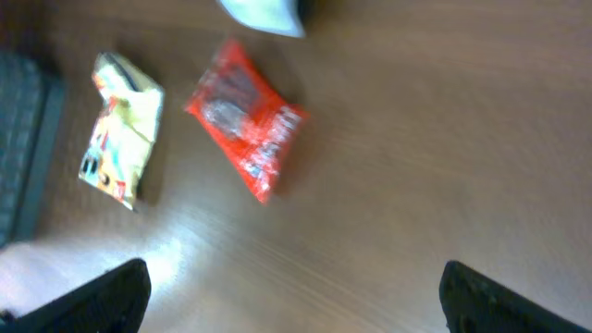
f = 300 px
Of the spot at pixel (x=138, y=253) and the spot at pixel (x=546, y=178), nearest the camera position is the spot at pixel (x=546, y=178).
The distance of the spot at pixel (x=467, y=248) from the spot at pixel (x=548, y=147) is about 11 centimeters.
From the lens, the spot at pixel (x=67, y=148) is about 53 centimeters away.
